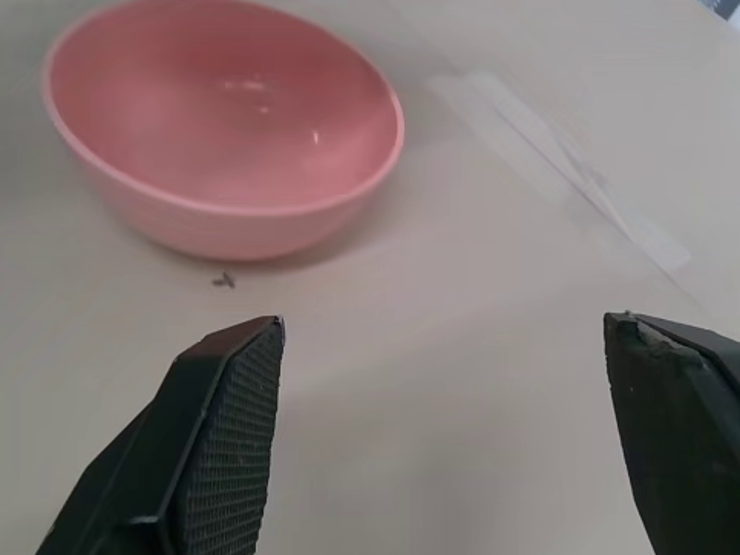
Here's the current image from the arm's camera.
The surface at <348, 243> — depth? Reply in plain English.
The photo places the surface at <348, 243> at a depth of 0.284 m.
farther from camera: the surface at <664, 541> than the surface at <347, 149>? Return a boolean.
false
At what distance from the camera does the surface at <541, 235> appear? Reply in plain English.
From the lens, the surface at <541, 235> is about 0.333 m away.
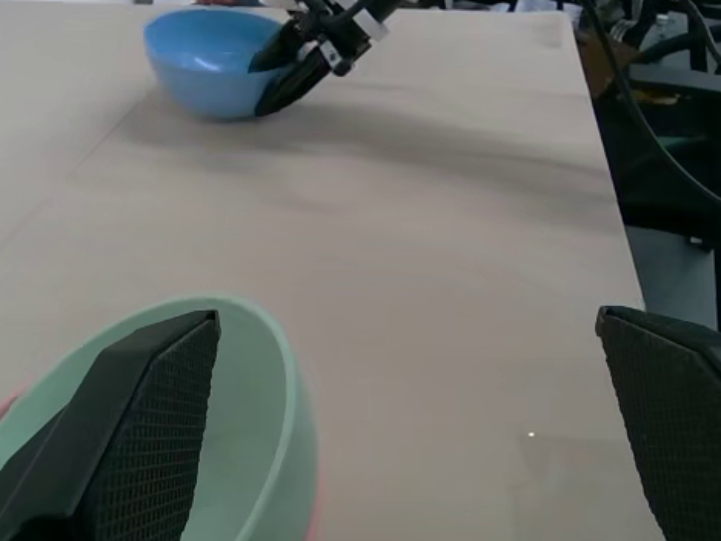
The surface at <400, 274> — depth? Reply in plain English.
The photo places the surface at <400, 274> at a depth of 0.360 m.
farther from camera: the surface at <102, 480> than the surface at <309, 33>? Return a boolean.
false
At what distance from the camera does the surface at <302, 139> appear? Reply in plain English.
From the lens, the surface at <302, 139> is about 0.478 m away.
